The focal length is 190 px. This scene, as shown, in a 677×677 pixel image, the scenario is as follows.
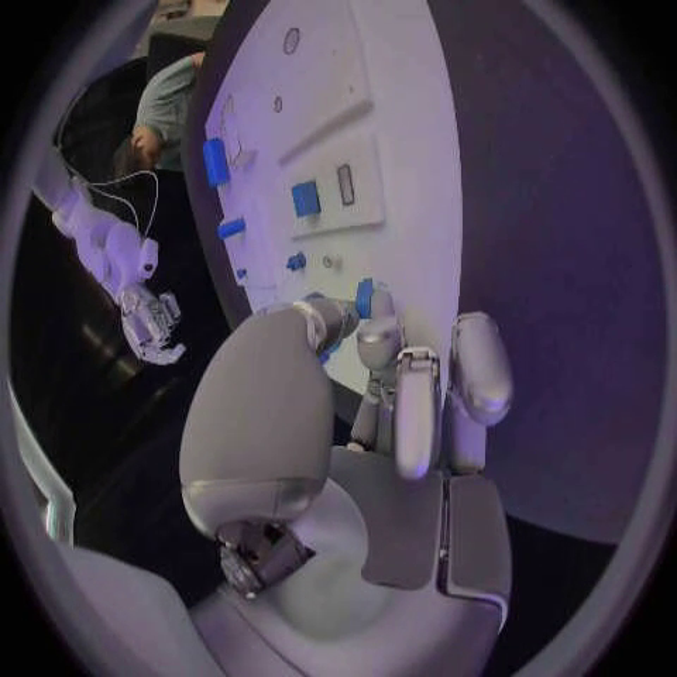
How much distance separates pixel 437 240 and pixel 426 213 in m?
0.016

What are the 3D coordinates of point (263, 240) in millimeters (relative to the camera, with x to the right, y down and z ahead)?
(-104, -105, 231)

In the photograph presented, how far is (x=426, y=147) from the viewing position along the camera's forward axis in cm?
8.5

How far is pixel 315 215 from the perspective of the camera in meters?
0.155

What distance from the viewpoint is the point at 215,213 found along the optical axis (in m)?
0.342

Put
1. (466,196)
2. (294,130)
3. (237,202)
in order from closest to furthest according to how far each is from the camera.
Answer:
(466,196)
(294,130)
(237,202)

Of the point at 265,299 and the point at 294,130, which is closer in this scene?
the point at 294,130

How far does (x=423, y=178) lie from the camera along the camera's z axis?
0.095 m

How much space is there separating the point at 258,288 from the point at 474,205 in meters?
0.321

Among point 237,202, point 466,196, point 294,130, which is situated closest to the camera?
point 466,196

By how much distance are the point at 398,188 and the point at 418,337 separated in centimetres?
9.3

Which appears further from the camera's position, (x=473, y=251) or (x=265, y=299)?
(x=265, y=299)

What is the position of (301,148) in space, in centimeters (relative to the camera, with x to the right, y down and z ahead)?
(-3.5, -13.3, 13.4)

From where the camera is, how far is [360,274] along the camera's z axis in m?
0.162

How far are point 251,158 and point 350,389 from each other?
11.00 inches

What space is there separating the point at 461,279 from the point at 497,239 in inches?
1.25

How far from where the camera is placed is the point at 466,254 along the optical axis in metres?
0.100

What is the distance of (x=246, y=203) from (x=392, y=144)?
0.722ft

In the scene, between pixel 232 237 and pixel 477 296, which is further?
pixel 232 237

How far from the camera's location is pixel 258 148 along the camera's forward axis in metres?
0.168

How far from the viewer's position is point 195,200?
41.8 centimetres

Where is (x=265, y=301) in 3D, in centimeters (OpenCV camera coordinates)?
(-13.2, -5.2, 31.9)

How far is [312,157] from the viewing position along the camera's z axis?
13.4cm
